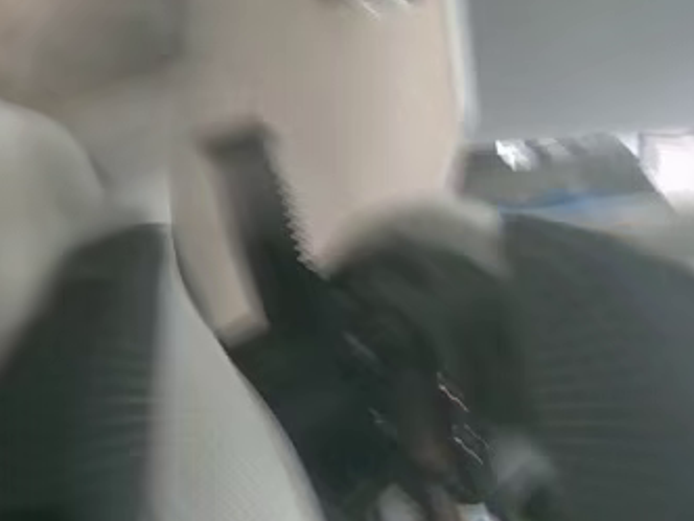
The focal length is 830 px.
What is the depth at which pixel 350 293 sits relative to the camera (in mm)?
175

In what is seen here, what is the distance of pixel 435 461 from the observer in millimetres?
158

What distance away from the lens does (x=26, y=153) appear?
108mm

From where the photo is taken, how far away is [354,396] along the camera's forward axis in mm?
163

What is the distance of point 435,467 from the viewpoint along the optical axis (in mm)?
158

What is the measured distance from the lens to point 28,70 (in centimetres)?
14.0

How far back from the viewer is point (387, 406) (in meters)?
0.161

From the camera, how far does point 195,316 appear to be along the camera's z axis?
0.339 ft

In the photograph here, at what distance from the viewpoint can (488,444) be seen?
0.152 metres
